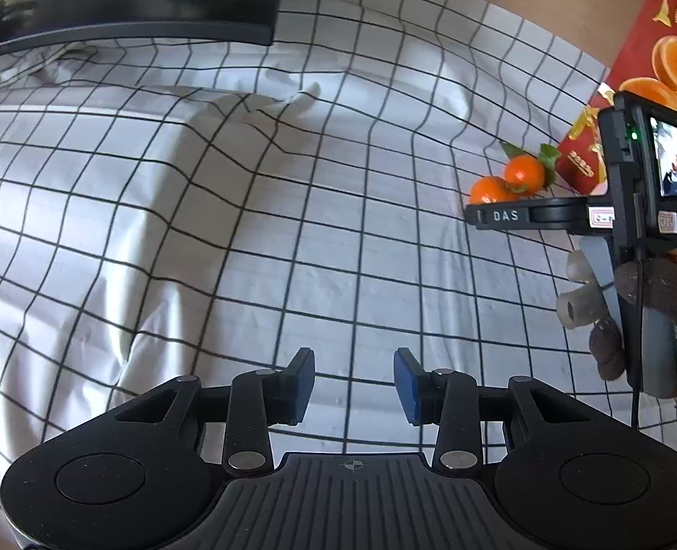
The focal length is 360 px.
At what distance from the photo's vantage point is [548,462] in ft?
0.18

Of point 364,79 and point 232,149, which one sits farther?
point 364,79

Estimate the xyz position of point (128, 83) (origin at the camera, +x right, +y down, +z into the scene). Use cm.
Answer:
(-23.2, -20.6, 30.1)

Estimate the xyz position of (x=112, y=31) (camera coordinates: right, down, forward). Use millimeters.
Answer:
(-216, -227, 229)

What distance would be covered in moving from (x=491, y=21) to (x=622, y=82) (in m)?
0.17

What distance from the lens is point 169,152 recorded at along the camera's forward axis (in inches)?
8.97

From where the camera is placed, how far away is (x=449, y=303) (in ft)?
0.84

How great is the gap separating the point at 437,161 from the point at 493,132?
0.09 metres

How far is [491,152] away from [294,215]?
0.25m

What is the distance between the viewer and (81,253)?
20.1 cm

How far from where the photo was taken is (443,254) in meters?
0.28

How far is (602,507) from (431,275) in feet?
0.77

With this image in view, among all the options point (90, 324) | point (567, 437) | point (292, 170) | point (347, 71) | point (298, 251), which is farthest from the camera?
point (347, 71)

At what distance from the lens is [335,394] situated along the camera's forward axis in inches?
8.11

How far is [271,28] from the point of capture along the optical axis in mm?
238

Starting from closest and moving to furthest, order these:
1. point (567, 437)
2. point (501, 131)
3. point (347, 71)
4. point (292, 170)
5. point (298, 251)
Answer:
point (567, 437)
point (298, 251)
point (292, 170)
point (347, 71)
point (501, 131)

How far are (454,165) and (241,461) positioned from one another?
1.168 feet

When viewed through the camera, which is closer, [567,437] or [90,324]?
[567,437]

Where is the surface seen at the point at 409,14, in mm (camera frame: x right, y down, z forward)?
(78, -298, 326)

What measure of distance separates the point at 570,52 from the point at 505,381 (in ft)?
1.31

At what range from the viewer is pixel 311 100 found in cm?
32.6

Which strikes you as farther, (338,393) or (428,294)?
(428,294)

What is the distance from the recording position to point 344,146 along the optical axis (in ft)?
1.08
